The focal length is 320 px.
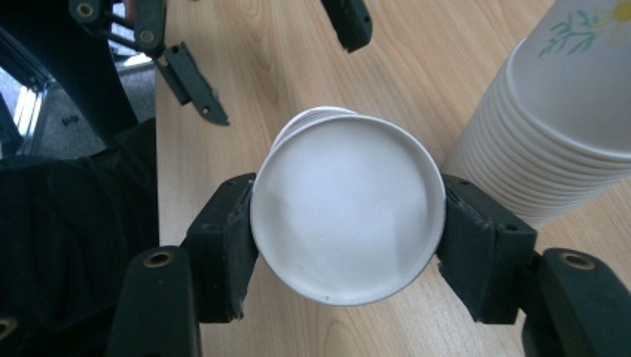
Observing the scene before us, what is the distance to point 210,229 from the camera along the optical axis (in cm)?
7.1

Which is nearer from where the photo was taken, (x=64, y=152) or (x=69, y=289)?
(x=69, y=289)

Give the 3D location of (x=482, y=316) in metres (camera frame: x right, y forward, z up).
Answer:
(0.040, 0.077, -0.033)

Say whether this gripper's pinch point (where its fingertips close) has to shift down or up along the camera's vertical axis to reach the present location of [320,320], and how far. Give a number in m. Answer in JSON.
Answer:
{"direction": "down", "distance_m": 0.074}

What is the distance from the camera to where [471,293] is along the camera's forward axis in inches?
3.14

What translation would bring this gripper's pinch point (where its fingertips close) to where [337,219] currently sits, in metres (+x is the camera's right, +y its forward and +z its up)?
(-0.003, -0.023, -0.003)

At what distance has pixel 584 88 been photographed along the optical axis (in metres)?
0.11

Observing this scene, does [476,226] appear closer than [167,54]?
Yes

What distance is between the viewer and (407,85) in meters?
0.27

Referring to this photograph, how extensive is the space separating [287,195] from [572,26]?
111 millimetres

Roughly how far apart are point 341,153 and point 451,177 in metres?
0.04

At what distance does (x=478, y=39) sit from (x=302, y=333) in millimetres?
282

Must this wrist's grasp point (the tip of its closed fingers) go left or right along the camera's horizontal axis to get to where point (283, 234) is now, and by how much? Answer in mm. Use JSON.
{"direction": "left", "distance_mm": 18}

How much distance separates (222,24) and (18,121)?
1285mm

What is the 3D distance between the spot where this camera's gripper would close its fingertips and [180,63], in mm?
96

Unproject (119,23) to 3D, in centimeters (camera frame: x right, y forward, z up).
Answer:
(-8.4, 13.8, 6.7)

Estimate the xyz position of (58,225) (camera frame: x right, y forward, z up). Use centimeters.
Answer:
(-21.4, 26.8, -3.9)

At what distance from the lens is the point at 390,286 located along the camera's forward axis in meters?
0.09

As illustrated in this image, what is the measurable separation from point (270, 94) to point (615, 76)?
0.715 feet

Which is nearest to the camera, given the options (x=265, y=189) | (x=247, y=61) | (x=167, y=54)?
(x=265, y=189)

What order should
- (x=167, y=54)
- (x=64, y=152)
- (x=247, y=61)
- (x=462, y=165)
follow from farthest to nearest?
1. (x=64, y=152)
2. (x=247, y=61)
3. (x=462, y=165)
4. (x=167, y=54)

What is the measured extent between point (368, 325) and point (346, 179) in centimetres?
12.9

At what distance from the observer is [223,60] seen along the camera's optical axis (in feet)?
0.97

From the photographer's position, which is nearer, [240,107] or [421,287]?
[421,287]

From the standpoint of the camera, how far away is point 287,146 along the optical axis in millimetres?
87

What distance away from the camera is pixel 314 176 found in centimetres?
8.9

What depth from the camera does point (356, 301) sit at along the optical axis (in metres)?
0.09
